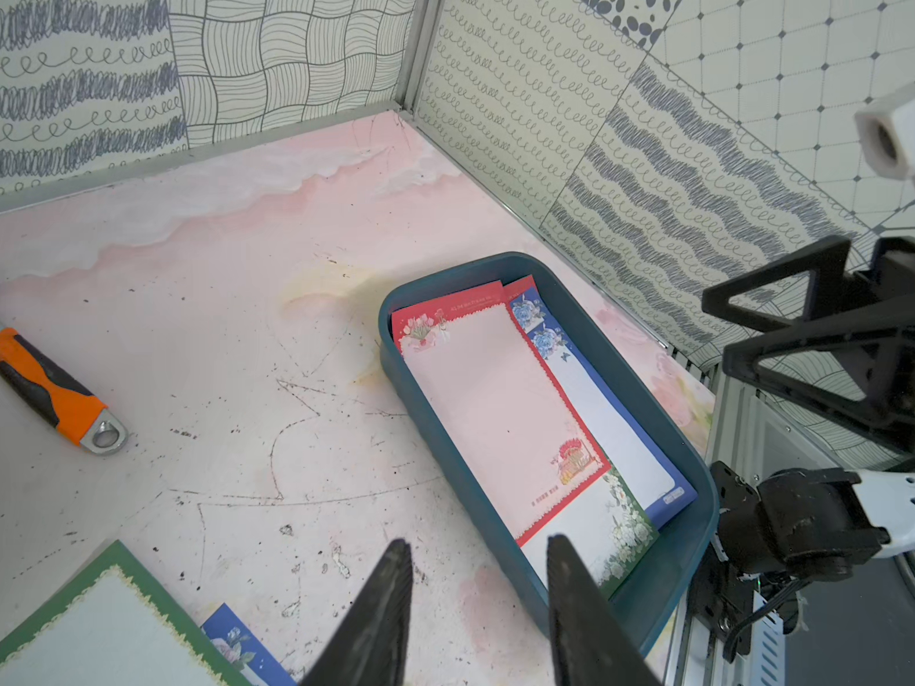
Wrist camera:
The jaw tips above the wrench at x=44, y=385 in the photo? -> No.
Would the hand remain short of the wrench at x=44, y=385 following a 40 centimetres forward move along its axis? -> No.
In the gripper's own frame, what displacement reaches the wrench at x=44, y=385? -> Left by 31.0 centimetres, down by 6.5 centimetres, forward by 17.2 centimetres.
